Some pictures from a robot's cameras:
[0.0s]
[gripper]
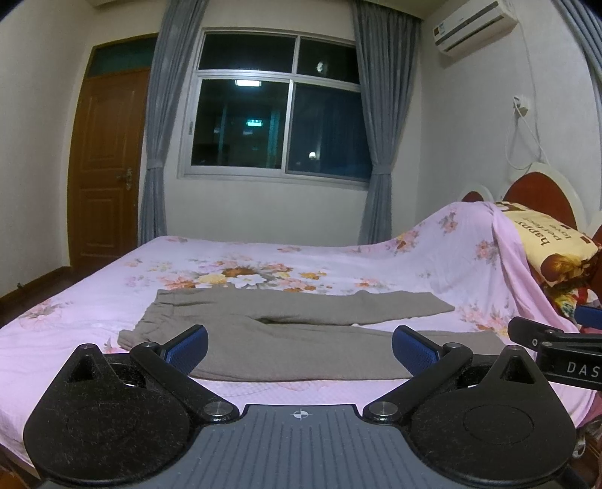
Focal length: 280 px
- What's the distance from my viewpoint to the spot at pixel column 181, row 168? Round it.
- I'd say 2.1 m.
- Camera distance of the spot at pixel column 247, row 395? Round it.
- 0.4 m.
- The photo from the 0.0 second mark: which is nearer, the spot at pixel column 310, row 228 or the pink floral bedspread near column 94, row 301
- The closer one is the pink floral bedspread near column 94, row 301.
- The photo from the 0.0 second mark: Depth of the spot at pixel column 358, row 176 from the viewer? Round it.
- Approximately 2.4 m.
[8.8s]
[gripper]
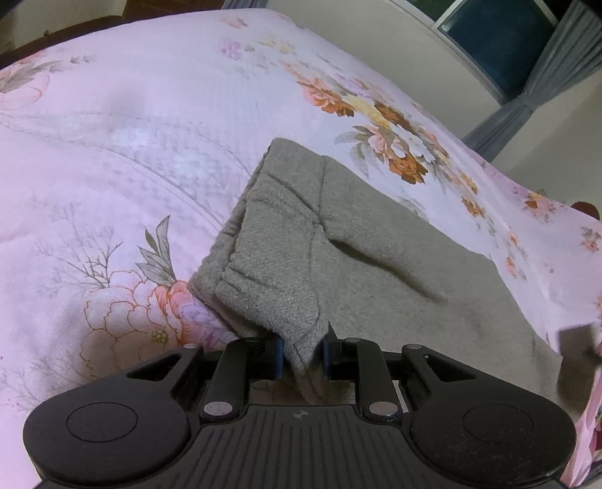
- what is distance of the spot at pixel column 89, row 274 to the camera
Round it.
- It's roughly 0.1 m from the lens.
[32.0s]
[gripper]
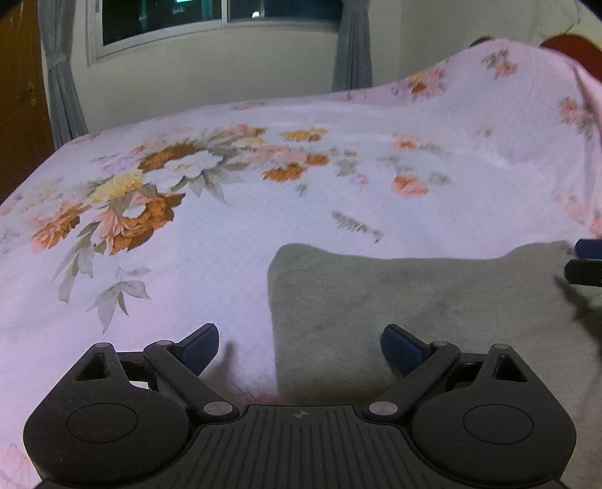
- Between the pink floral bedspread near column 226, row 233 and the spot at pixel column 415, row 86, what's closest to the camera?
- Going with the pink floral bedspread near column 226, row 233.
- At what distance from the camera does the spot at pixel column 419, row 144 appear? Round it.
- That's 0.5 m.
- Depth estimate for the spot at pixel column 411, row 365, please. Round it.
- About 0.1 m from the camera.
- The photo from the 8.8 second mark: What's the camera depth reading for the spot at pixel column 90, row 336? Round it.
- It's 0.1 m away.
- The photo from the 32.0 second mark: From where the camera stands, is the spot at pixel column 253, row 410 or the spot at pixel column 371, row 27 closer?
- It looks like the spot at pixel column 253, row 410 is nearer.
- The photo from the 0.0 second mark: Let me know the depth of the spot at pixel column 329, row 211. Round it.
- The camera is 2.4 m from the spot at pixel column 329, row 211.
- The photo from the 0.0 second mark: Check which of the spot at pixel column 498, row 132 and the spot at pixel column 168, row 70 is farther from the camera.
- The spot at pixel column 168, row 70.
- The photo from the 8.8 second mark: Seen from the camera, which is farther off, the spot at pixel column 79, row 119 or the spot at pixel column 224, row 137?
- It would be the spot at pixel column 224, row 137.
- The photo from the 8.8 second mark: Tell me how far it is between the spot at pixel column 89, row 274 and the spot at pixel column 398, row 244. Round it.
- It comes to 0.2 m.
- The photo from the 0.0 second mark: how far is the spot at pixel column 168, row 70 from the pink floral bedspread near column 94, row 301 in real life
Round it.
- roughly 2.1 m
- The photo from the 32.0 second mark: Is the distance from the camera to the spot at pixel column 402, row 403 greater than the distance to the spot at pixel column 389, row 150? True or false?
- False
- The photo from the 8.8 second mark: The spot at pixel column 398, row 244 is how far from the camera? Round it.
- 0.2 m, roughly.
